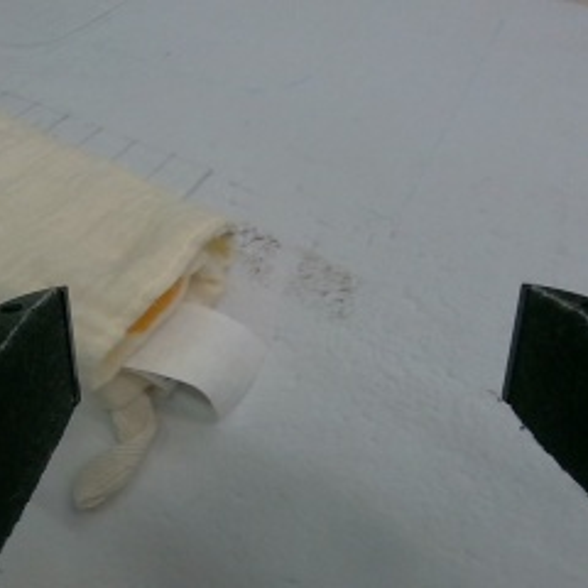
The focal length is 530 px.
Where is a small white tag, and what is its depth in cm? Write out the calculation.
Pixel: (202, 351)
Opposite edges: (155, 334), (250, 381)
Size in the image = sqrt((250 - 155)^2 + (381 - 334)^2) = 106 px
Physical size ≈ 3.1 cm
Distance from the camera = focal length * physical size / size in the image = 530 * 3.1 / 106 = 15.5 cm
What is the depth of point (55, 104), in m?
0.252
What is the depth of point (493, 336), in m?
0.170
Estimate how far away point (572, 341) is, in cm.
8.2
